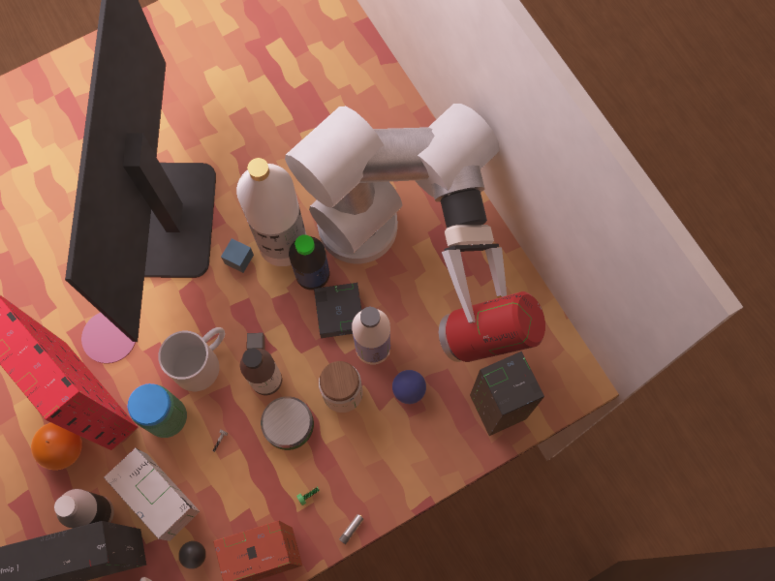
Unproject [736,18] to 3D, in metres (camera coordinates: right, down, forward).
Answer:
(1.031, -0.802, 2.683)

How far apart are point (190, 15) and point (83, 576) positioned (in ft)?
3.44

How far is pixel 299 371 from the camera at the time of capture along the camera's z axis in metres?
1.55

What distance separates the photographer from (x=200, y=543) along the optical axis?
1.44 meters

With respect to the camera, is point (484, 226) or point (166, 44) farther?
point (166, 44)

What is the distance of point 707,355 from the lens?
2373 millimetres

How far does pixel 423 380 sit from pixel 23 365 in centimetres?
61.5

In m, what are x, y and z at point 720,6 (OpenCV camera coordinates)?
(0.988, -0.844, 2.697)

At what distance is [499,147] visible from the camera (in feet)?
4.78

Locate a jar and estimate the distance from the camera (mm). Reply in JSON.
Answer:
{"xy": [340, 386], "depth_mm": 1431}

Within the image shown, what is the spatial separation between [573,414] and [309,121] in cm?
71.4

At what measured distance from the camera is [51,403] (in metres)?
1.23

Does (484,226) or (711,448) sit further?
(711,448)

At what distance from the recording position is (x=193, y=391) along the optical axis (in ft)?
5.04

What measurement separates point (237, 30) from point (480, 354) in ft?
2.67

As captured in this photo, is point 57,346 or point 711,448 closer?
point 57,346

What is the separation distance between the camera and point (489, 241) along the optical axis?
1462 mm

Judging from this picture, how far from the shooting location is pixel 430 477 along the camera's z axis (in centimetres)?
149.0

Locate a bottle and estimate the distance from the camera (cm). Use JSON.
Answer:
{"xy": [309, 262], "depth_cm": 148.1}
